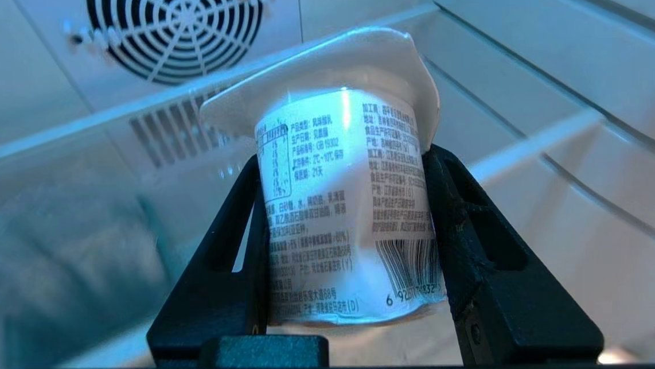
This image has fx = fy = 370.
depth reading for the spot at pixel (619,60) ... 0.14 m
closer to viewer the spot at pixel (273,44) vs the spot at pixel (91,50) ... The spot at pixel (91,50)
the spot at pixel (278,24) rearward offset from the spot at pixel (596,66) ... 0.04 m
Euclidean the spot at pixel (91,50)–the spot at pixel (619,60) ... 0.22 m
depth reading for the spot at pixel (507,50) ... 0.19 m
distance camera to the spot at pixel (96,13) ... 0.16 m
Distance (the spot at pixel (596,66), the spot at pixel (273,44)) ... 0.15 m
